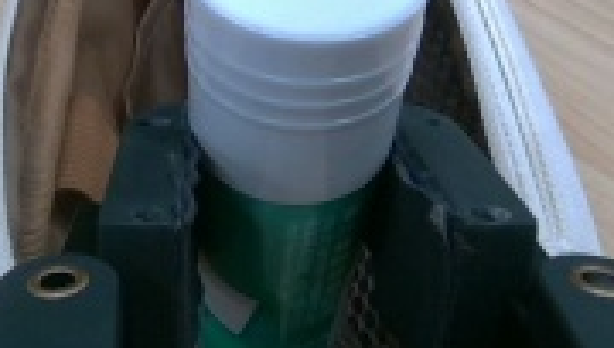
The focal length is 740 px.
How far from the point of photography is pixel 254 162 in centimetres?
8.2

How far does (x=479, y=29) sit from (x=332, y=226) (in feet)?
0.209

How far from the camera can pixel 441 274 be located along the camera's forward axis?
7.7 cm

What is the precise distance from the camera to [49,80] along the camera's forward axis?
0.457 feet

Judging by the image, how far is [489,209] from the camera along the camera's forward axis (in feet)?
0.254

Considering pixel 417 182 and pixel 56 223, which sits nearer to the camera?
pixel 417 182

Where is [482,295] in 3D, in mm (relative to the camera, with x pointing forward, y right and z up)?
(77, 17, -12)

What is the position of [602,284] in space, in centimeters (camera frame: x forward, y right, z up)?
(7.5, 2.8, -1.0)

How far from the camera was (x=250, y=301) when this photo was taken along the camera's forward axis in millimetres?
98

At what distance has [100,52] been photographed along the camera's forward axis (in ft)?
0.522

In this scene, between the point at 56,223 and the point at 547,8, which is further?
the point at 547,8

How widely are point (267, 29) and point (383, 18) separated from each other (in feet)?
0.037

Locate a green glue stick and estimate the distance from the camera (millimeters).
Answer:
(288,223), 88 millimeters

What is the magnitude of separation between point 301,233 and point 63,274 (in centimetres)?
3.0

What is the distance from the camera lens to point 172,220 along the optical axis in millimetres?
73

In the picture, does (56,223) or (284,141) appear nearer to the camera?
(284,141)

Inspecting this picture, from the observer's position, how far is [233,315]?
10.1 cm

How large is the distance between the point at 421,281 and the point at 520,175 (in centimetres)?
2.6
